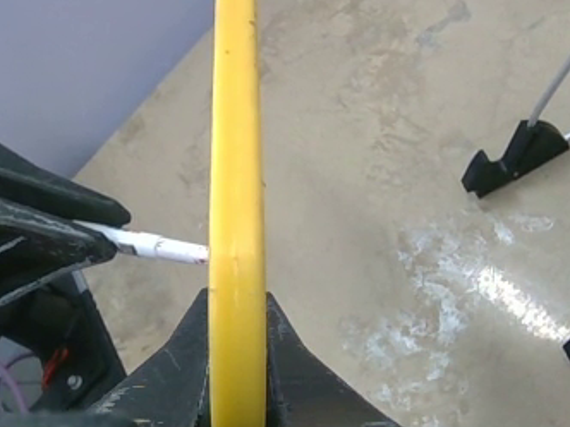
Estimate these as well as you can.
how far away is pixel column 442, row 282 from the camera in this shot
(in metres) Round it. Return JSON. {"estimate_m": 0.48}
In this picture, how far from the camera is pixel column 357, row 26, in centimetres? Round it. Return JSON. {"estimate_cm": 70}
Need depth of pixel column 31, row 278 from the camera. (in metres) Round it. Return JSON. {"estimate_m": 0.28}
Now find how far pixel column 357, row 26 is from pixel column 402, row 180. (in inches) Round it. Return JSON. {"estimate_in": 9}
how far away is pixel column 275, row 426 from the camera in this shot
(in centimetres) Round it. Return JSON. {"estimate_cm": 8}
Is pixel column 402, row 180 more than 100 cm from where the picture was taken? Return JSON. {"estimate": false}
